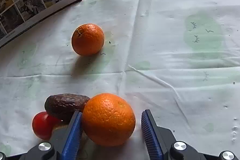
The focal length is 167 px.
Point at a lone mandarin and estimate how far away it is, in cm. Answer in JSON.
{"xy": [88, 39], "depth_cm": 17.8}
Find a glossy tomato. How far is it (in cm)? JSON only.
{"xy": [43, 124], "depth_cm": 13.4}
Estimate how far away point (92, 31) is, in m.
0.178
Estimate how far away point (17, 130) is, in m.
0.169
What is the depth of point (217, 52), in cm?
13.2
